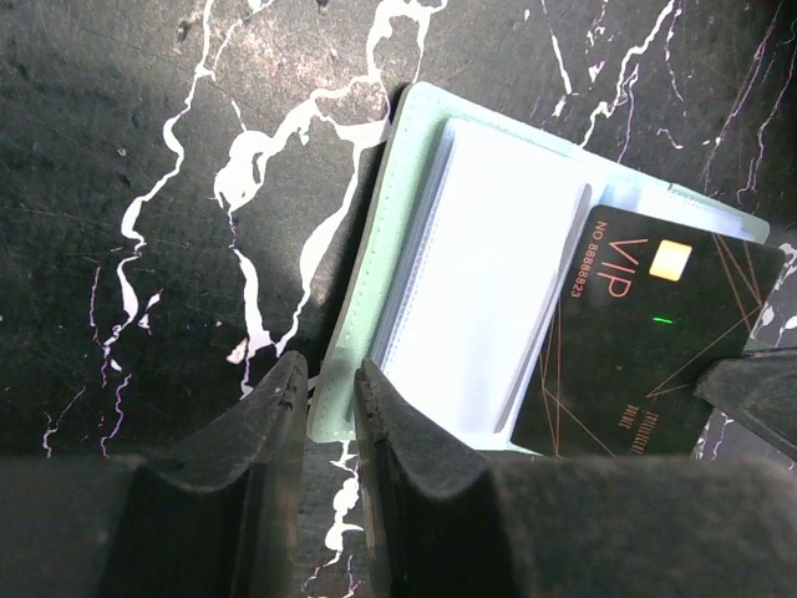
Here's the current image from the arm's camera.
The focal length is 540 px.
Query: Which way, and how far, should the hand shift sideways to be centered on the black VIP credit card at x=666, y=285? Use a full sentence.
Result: Laterally, the black VIP credit card at x=666, y=285 lies away from the gripper tips by 10.1 cm right.
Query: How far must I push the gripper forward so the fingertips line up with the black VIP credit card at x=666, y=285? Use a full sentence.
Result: The approach-axis offset between the TCP and the black VIP credit card at x=666, y=285 is 2.4 cm.
